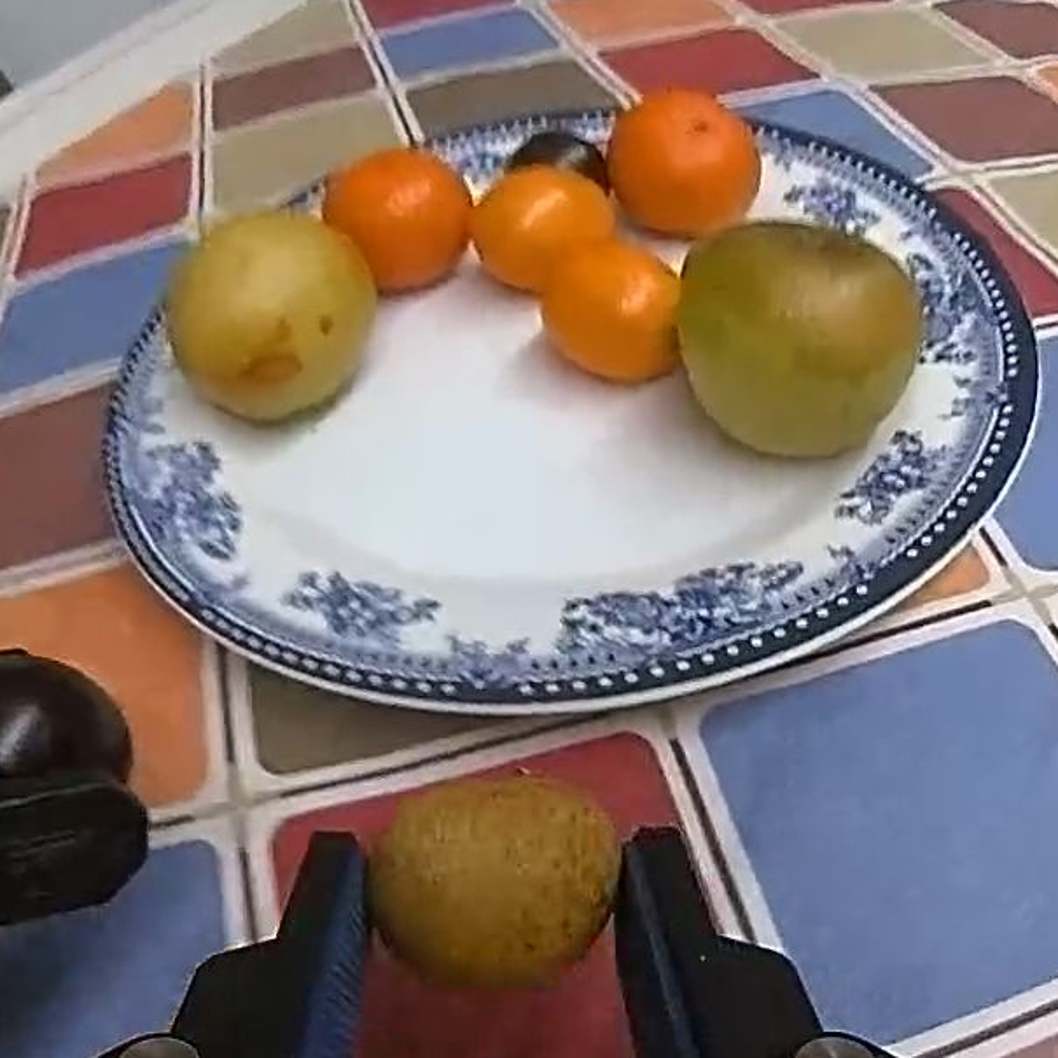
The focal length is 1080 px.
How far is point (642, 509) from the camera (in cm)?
21.3
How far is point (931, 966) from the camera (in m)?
0.146
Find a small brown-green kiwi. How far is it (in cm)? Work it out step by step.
Position in the image: (499, 882)
Opposite edges: (369, 881), (616, 881)
Span in pixels = 616 - 369 = 247 px
Physical span ≈ 2.5 cm
Depth = focal length * physical span / span in pixels = 1080 * 2.5 / 247 = 10.9 cm
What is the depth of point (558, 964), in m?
0.105
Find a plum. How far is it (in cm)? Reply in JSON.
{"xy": [32, 728], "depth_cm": 12.6}
